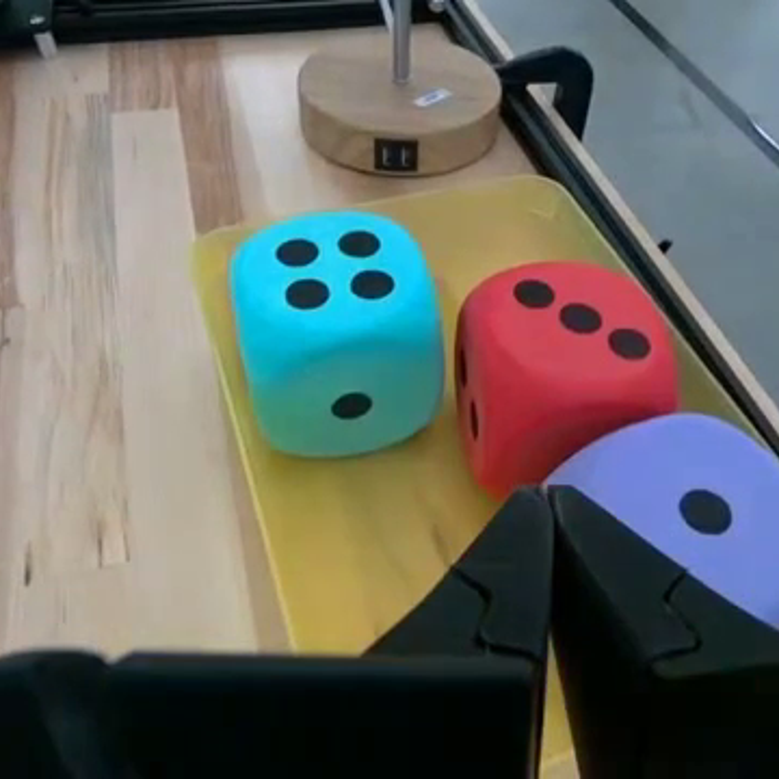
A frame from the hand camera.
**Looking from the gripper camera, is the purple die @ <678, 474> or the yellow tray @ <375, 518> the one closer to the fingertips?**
The purple die.

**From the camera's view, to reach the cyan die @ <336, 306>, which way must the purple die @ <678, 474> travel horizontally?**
Left.

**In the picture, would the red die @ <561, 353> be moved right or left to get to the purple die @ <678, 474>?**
Right.

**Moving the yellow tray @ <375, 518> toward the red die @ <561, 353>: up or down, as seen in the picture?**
Up.

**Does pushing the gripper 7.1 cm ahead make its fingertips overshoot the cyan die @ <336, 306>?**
No.

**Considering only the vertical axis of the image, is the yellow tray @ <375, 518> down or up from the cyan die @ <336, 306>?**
Down.

